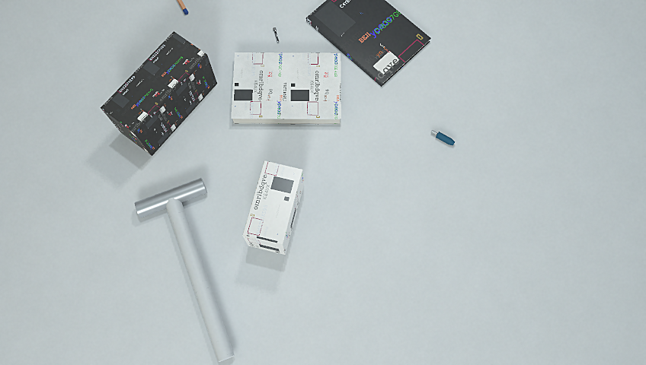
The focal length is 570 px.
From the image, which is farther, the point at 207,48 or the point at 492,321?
the point at 207,48

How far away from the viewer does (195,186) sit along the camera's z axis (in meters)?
0.91

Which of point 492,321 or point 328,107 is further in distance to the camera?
point 328,107

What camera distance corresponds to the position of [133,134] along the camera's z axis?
2.862ft

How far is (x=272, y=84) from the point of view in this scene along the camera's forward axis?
970 mm

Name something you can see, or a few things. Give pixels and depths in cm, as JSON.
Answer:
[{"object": "plug", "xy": [443, 138], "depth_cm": 95.4}, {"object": "box", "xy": [274, 207], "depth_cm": 84.5}, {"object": "book", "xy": [369, 35], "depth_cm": 101.3}]

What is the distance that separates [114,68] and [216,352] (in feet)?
1.70

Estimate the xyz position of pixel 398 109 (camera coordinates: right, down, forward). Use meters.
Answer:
(0.129, -0.124, 0.981)

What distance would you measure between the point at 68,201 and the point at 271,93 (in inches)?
14.68

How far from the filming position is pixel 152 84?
0.88 metres

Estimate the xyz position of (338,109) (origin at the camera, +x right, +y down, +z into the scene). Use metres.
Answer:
(0.026, -0.122, 0.957)

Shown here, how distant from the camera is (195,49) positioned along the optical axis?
902mm

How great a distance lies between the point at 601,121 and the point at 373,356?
1.815ft

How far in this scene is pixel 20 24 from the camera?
1.03m

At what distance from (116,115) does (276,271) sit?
339mm

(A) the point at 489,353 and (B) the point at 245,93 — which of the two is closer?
(A) the point at 489,353

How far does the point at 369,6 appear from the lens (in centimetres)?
103.1

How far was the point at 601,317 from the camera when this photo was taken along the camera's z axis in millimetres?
877
